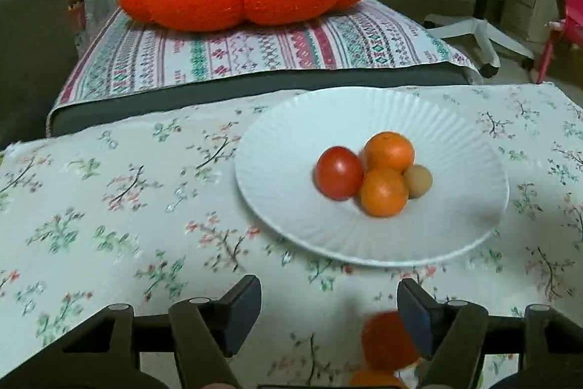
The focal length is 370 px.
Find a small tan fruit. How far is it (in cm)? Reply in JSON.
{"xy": [419, 181], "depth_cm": 28.2}
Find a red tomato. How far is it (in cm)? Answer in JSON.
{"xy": [339, 173], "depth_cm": 27.4}
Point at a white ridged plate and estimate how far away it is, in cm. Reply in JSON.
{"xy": [290, 157], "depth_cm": 30.5}
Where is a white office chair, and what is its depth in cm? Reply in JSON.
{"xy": [485, 22], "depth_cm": 133.9}
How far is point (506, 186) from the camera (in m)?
0.259
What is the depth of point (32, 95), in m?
0.367
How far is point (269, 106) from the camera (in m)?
0.379
